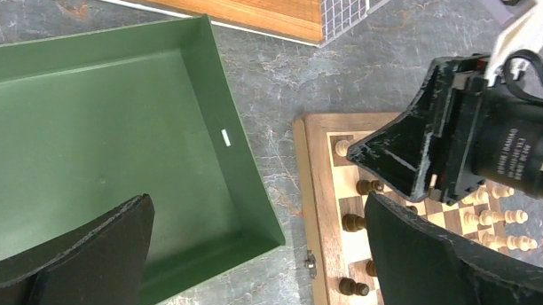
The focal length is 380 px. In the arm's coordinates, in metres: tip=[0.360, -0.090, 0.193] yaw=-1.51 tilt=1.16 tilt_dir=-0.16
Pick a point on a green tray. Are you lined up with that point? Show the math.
Green tray: at (44, 128)
Going straight down, the gripper lands at: (154, 223)
Error right in the image ≈ -0.084 m
Error up in the image ≈ 0.066 m
Image right, in the arm's axes = (cos(yaw), sin(yaw)) = (cos(-1.51), sin(-1.51)) = (0.061, -0.998)
Image up, in the arm's axes = (-sin(yaw), cos(yaw)) = (0.998, 0.061)
Move = error right × image right + error up × image up = -0.084 × (0.061, -0.998) + 0.066 × (0.998, 0.061) = (0.061, 0.088) m
Goal = tip + move = (0.360, -0.090) + (0.061, 0.088) = (0.421, -0.002) m
Length of the move = √(0.061² + 0.088²) = 0.107 m
Lined up (within 0.02 m)? 0.107 ≥ 0.02, so no
